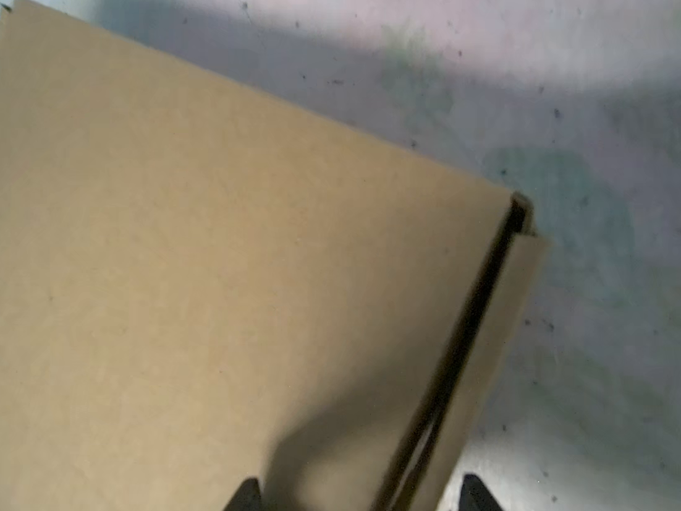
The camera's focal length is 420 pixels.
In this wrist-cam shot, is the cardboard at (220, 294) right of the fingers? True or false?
false
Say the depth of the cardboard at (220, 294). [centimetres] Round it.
The estimated depth of the cardboard at (220, 294) from the camera is 11 cm.
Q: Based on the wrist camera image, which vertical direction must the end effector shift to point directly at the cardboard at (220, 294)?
The gripper, to aim squarely at the cardboard at (220, 294), must move in the image up.
